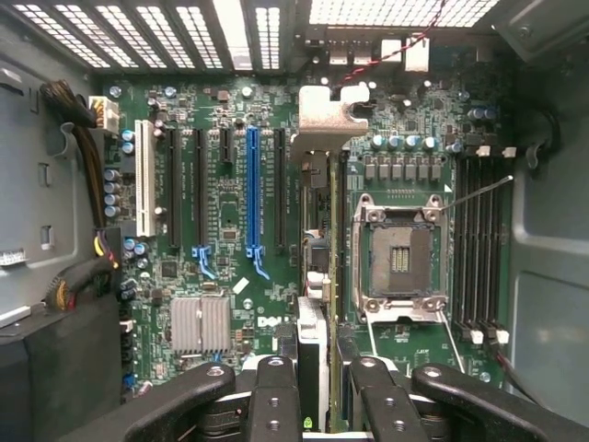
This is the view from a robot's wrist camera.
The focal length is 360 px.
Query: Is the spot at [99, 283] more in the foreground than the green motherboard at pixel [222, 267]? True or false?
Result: true
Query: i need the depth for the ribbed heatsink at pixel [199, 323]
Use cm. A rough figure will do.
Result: 28 cm
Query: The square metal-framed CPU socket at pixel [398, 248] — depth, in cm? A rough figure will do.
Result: 29 cm
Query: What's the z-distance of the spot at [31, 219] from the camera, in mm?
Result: 208 mm
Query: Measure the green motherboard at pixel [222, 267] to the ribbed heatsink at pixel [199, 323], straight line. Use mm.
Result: 46 mm
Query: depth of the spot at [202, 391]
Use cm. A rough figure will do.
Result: 9 cm
